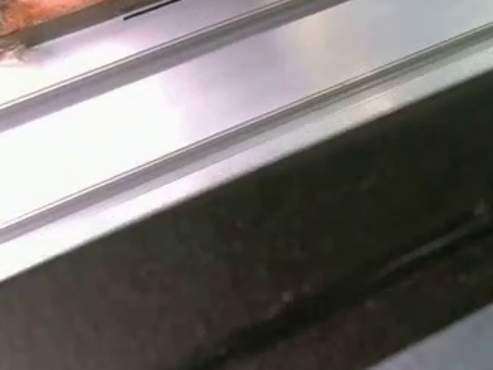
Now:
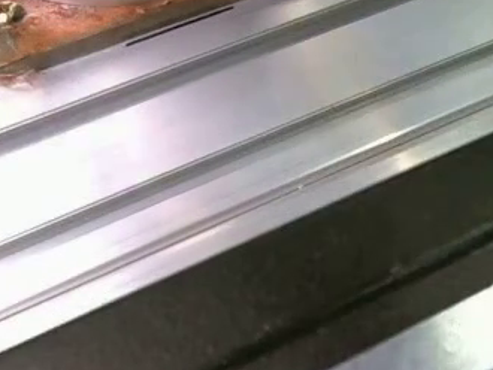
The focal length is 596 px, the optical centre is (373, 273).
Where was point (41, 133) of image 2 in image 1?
[32, 113]
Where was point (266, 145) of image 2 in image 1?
[274, 125]
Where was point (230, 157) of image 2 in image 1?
[235, 138]
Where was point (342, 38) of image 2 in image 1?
[355, 10]
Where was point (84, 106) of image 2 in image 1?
[78, 84]
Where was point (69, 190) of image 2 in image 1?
[63, 173]
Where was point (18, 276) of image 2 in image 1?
[8, 266]
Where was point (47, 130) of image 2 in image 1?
[38, 110]
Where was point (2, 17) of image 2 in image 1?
out of view
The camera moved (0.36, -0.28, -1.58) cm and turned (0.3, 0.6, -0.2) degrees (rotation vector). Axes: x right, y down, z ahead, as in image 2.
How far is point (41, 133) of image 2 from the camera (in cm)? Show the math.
Same point in image 1: (32, 113)
Lens distortion: small
With the camera's turn undone = (32, 113) rotated by (-0.3, -0.6, 0.2) degrees = (25, 114)
Parallax in y = 114 - 133 = -19 px
Pixels from centre = 114 - 273 = -159 px
Depth = (focal length × move down - pixels from centre × move ahead) / parallax = (596 × (-0.28) - (-159) × (-1.58)) / (-19) = (-166.88 - 251.22) / (-19) = -418.1 / (-19) = 22.0 cm
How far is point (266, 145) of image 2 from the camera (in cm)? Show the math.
Same point in image 1: (274, 125)
Lens distortion: small
With the camera's turn undone = (274, 125) rotated by (-0.3, -0.6, 0.2) degrees = (268, 128)
Parallax in y = 128 - 145 = -17 px
Pixels from centre = 128 - 273 = -145 px
Depth = (focal length × move down - pixels from centre × move ahead) / parallax = (596 × (-0.28) - (-145) × (-1.58)) / (-17) = (-166.88 - 229.1) / (-17) = -395.98 / (-17) = 23.3 cm
